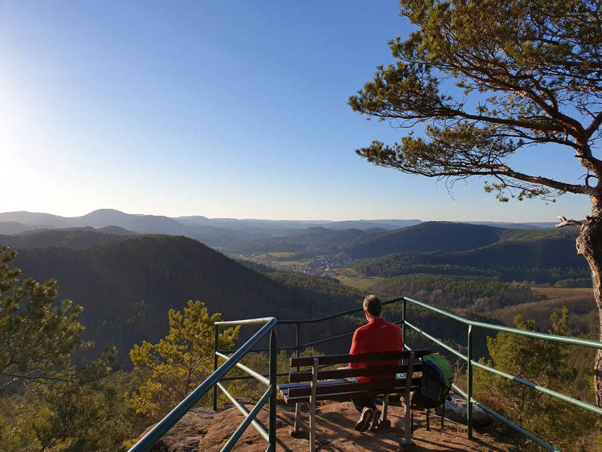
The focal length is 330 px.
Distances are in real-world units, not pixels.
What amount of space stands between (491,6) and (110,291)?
59780 millimetres

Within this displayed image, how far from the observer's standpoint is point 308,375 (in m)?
2.41

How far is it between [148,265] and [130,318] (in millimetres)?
13522

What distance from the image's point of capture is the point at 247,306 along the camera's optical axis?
177ft

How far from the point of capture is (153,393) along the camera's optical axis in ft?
31.9

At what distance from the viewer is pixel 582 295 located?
7006cm

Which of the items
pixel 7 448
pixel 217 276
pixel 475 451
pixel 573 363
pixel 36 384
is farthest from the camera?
pixel 217 276

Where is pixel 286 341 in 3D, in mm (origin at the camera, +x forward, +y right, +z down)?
(46312, -2010, 16124)

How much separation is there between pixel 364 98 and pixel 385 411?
5033 mm

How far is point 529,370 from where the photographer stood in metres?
7.97

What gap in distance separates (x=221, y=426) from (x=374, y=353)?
1801 millimetres

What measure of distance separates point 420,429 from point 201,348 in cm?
742

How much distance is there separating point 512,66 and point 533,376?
715cm

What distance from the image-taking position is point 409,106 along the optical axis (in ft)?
19.2

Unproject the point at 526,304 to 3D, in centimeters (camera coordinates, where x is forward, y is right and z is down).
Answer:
(6212, 4221, 1469)

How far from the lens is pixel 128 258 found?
59500 mm

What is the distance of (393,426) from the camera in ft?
9.71

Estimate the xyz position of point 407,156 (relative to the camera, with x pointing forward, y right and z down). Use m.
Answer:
(6.38, 2.04, -1.33)

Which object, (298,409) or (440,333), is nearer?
(298,409)

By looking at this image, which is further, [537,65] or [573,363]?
[573,363]

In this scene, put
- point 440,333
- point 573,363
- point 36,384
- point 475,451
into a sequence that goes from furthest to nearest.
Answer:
point 440,333 > point 573,363 > point 36,384 > point 475,451

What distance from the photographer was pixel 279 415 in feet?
11.2

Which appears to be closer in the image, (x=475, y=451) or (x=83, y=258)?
(x=475, y=451)
